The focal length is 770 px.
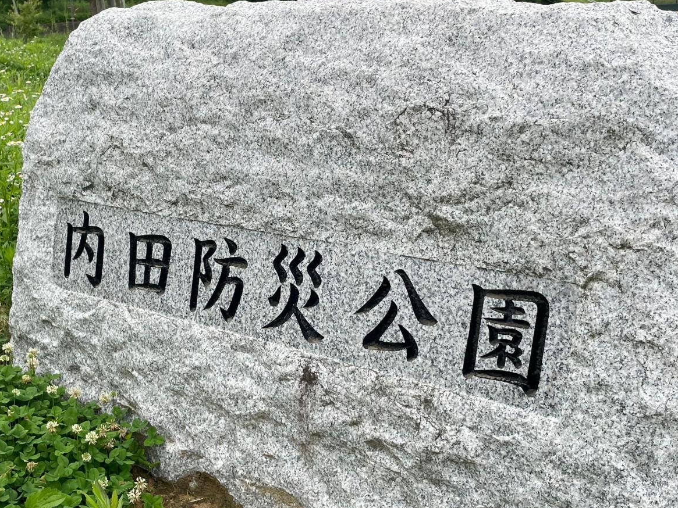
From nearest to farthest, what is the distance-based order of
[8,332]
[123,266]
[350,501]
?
[350,501], [123,266], [8,332]

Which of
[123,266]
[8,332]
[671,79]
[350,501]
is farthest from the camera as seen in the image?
[8,332]

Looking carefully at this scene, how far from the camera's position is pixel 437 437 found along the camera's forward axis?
2438mm

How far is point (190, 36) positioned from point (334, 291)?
3.96 feet

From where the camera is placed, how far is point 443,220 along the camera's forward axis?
2.46 metres

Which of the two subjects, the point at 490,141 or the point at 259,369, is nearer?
the point at 490,141

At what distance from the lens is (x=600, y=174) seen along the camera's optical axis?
2.22 metres

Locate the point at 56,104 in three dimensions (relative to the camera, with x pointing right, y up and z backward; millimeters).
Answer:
(-1244, 659, -3388)

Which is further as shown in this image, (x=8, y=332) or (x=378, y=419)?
(x=8, y=332)

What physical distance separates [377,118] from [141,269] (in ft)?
4.05

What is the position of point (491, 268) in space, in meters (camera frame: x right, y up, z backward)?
(0.46, -0.05, -2.39)

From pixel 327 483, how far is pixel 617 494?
97cm

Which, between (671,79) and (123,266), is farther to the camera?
(123,266)

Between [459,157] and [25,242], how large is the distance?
2101mm

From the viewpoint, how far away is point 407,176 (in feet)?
8.22

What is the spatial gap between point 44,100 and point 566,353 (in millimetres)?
2497

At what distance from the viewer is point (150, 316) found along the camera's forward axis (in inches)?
122

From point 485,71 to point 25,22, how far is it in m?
20.4

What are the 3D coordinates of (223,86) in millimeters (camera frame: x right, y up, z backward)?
(-430, 621, -2896)

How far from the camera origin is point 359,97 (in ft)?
8.53

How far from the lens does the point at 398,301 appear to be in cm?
256

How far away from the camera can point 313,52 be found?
2740mm

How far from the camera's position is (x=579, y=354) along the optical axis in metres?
2.26
